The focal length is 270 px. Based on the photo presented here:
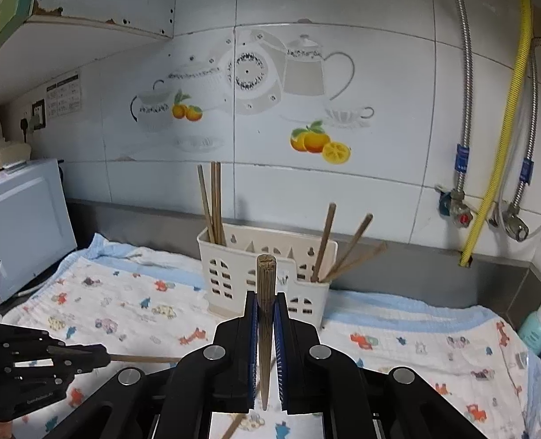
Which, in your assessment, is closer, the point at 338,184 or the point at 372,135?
the point at 372,135

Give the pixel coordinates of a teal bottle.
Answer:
(536,324)

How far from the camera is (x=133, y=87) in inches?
18.13

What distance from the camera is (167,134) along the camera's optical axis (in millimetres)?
486

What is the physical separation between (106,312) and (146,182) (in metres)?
0.283

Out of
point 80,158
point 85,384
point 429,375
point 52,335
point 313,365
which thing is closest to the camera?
point 313,365

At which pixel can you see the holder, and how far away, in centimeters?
(244, 271), 37.2 centimeters

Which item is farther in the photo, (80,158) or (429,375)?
(80,158)

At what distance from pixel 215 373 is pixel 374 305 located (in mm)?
457

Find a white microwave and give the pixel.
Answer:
[14, 218]

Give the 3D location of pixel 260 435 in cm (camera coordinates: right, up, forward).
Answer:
(-0.9, -24.9, 24.4)

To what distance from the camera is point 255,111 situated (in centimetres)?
43.2

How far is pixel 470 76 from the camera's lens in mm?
276

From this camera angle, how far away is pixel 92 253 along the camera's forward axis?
1.864ft

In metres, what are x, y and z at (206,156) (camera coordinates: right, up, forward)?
(-0.117, 0.118, 0.486)

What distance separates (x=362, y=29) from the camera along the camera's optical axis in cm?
33.4

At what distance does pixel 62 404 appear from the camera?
0.735ft

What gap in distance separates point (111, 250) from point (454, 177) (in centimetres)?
73.3

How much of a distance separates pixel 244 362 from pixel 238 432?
0.888 feet

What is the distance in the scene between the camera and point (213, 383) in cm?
6.5
